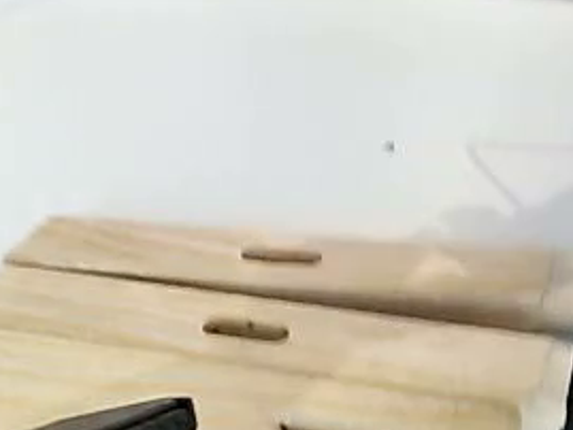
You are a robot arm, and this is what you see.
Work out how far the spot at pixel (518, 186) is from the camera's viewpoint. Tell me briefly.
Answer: The spot at pixel (518, 186) sits 0.331m from the camera.
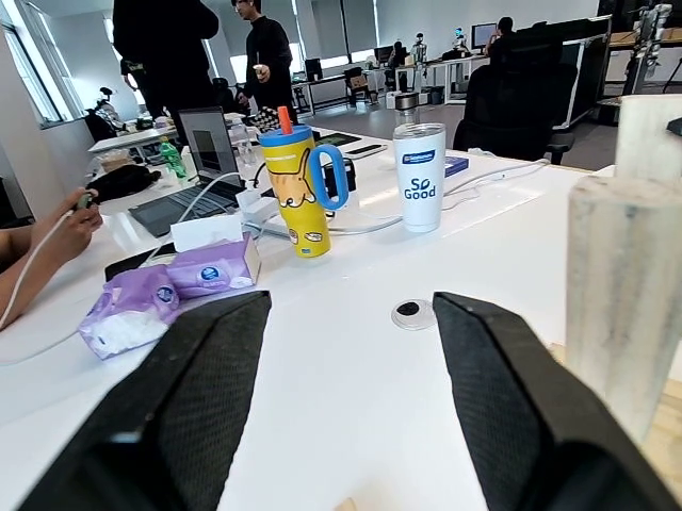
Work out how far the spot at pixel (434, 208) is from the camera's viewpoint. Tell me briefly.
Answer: The spot at pixel (434, 208) sits 0.569m from the camera.
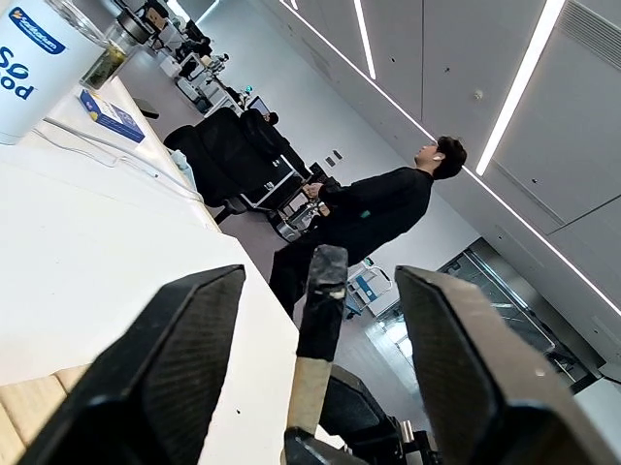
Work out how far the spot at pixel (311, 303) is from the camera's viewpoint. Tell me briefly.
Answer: The spot at pixel (311, 303) sits 0.099m from the camera.
